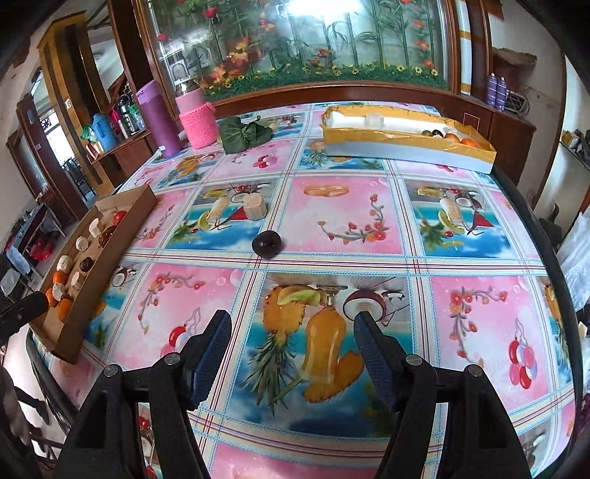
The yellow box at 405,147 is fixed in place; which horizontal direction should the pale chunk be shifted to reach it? Right.
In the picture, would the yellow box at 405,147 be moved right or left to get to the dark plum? Left.
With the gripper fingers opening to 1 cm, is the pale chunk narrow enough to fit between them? No.
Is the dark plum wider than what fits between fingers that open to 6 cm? No.
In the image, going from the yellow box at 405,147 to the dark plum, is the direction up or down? Down.
